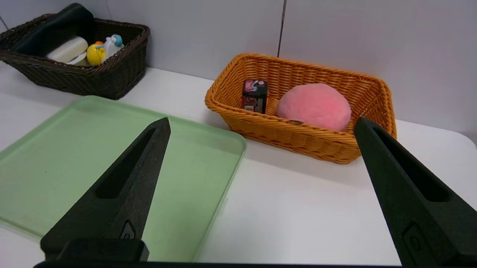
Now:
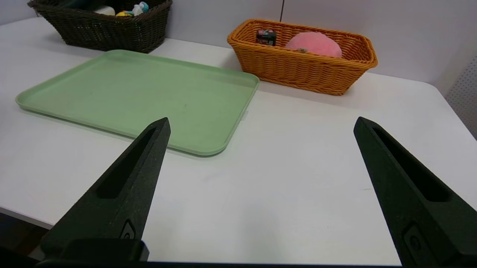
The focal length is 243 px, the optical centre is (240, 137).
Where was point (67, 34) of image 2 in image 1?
[33, 77]
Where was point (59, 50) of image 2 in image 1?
[26, 93]
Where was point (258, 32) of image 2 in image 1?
[244, 86]
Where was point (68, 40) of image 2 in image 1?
[35, 81]
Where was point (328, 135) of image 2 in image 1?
[325, 241]
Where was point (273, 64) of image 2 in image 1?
[263, 129]
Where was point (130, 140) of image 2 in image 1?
hidden
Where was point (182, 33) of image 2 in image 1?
[164, 61]
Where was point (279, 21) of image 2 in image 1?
[277, 55]
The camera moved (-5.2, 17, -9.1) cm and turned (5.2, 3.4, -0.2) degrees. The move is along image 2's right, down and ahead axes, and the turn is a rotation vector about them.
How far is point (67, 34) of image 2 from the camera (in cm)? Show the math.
Same point in image 1: (33, 77)
Lens distortion: small
Without the rotation = (33, 77) rotated by (-5.2, -3.4, 0.2) degrees = (11, 97)
Parallax in y = 97 - 34 = 63 px
Pixels from centre = 97 - 137 = -40 px
Depth = (focal length × move down - pixels from centre × move ahead) / parallax = (243 × 17 - (-40) × (-9.1)) / 63 = (4131 - 364) / 63 = 3767 / 63 = 59.8 cm
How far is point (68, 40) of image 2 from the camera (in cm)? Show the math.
Same point in image 1: (35, 81)
Lens distortion: small
Without the rotation = (35, 81) rotated by (-5.2, -3.4, 0.2) degrees = (13, 101)
Parallax in y = 101 - 40 = 61 px
Pixels from centre = 101 - 137 = -36 px
Depth = (focal length × move down - pixels from centre × move ahead) / parallax = (243 × 17 - (-36) × (-9.1)) / 61 = (4131 - 327.6) / 61 = 3803.4 / 61 = 62.4 cm
